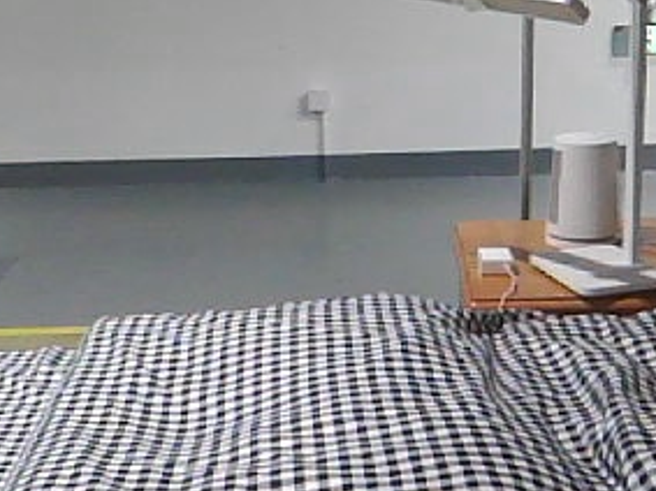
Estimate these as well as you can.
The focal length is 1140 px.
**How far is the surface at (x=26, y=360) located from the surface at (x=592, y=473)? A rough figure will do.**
Close to 0.8 meters.

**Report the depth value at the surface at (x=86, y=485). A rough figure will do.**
I'd say 1.0 meters.

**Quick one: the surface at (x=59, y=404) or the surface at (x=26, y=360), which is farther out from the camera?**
The surface at (x=26, y=360) is farther.

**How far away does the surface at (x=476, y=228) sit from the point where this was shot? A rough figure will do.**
I'd estimate 2.1 meters.

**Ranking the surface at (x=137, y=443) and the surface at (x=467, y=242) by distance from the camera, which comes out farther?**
The surface at (x=467, y=242), by depth.

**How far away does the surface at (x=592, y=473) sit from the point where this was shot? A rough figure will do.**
1.0 meters, roughly.

